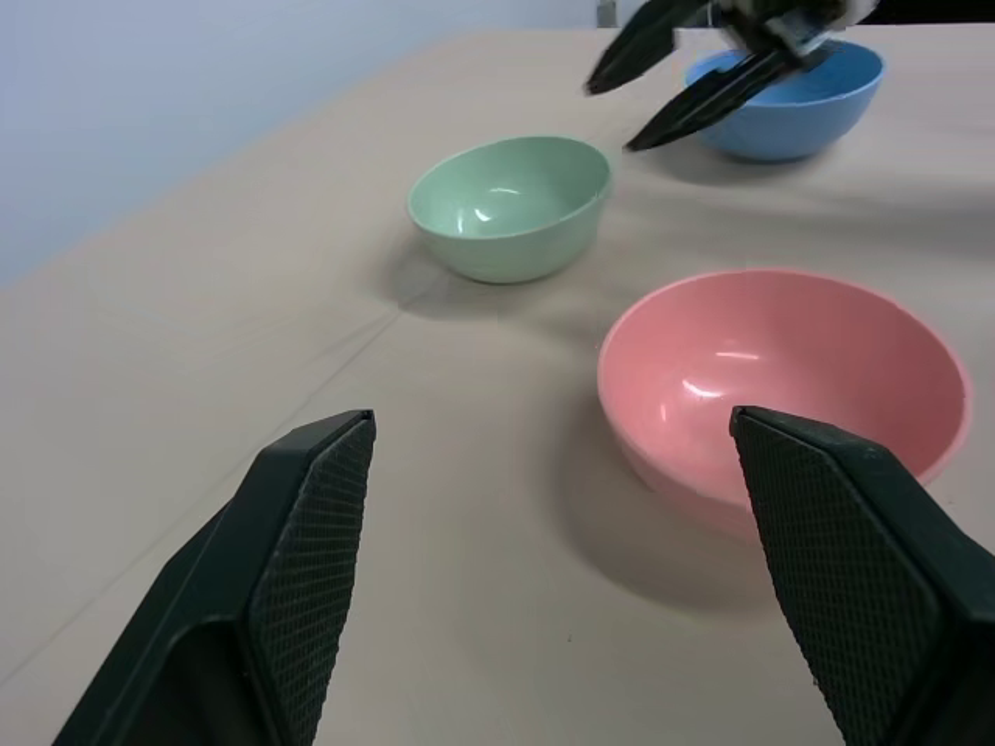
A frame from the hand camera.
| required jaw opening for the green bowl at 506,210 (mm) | 117 |
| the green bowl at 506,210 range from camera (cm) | 42.0 |
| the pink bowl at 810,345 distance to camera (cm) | 26.8 |
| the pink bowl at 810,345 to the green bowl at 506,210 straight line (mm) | 225 |
